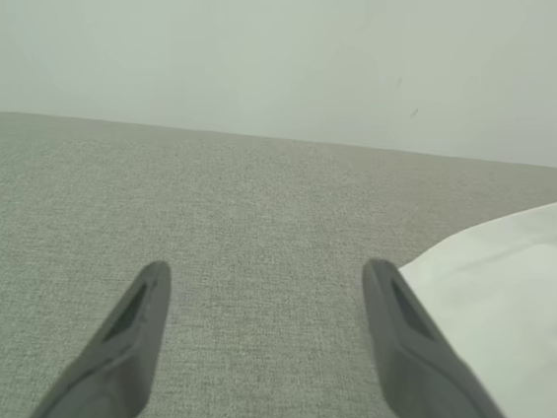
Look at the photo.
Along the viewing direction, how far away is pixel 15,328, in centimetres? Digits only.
21.3
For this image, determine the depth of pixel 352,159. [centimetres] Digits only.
44.4
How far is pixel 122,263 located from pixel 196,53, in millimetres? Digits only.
417
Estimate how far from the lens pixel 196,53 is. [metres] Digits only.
0.612
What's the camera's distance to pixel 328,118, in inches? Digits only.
26.0
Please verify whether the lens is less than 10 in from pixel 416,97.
no
